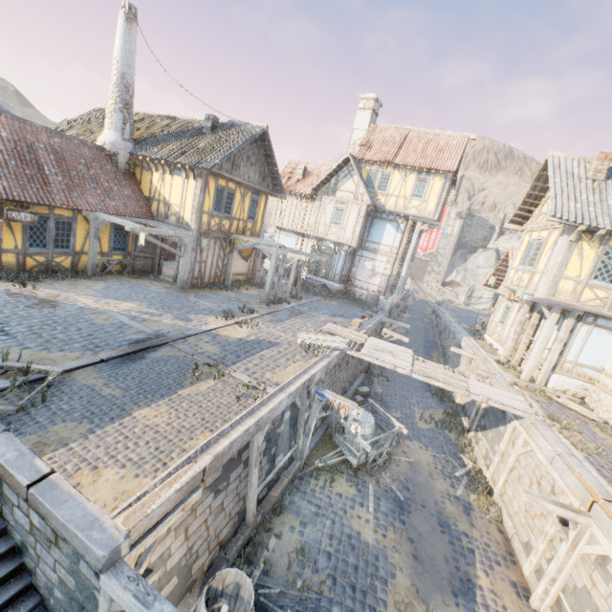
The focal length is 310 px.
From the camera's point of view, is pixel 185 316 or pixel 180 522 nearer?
pixel 180 522

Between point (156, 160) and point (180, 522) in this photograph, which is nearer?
point (180, 522)

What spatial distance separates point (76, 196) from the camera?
1284 cm

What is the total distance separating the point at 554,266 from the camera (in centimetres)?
1233

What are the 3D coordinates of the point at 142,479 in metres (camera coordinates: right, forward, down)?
(-2.64, 4.95, 2.81)

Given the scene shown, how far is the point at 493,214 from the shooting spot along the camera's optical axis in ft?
172

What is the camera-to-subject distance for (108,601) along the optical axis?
3926mm

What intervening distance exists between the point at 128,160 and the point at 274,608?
728 inches

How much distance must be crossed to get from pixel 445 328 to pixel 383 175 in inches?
518

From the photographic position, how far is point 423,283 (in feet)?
173

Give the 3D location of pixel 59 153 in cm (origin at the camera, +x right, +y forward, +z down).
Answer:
(-1043, 1296, -646)

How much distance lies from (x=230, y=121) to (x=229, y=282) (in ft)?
28.7

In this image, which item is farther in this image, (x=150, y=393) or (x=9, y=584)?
(x=150, y=393)

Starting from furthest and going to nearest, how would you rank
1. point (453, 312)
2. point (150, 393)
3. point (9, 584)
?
1. point (453, 312)
2. point (150, 393)
3. point (9, 584)

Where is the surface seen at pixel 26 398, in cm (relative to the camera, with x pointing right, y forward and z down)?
(-527, 577, 174)

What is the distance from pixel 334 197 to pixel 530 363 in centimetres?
1614

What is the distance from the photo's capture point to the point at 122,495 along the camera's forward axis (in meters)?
4.62

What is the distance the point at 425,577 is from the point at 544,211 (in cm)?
1508

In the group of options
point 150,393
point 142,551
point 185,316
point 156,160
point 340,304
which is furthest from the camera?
point 340,304

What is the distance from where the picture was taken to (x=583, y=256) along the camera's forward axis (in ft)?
39.4

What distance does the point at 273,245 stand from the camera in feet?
55.6

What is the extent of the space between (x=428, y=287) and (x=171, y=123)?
42.5 metres

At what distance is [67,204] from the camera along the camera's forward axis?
1213cm
